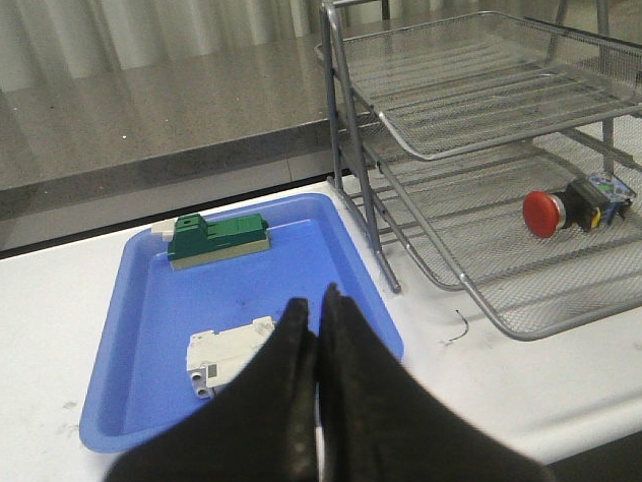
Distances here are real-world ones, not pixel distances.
the spot at pixel (x=616, y=341)–the spot at pixel (x=301, y=411) distance - 16.7 inches
which farther the spot at pixel (x=546, y=352) vs the spot at pixel (x=301, y=411) - the spot at pixel (x=546, y=352)
range the spot at pixel (x=255, y=423) to the spot at pixel (x=168, y=443) - 0.5 inches
camera range to the spot at pixel (x=616, y=341) - 16.5 inches
the spot at pixel (x=168, y=443) depth (from camera) - 2.5 inches
the spot at pixel (x=255, y=423) camera depth - 2.7 inches
viewer distance to the spot at pixel (x=202, y=436) - 2.6 inches
